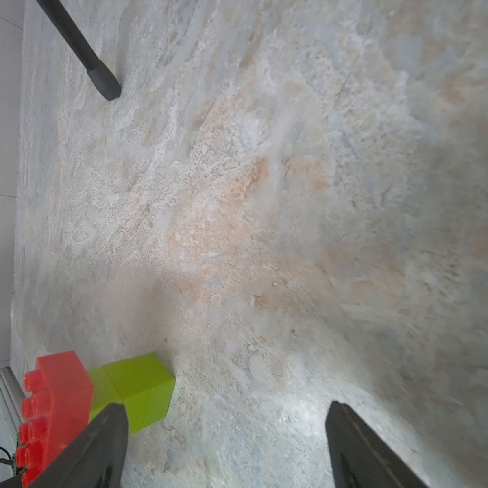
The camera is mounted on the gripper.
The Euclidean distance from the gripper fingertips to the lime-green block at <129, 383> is 0.105 metres.
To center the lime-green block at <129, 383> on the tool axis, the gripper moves 0.062 metres to the left and 0.059 metres down.
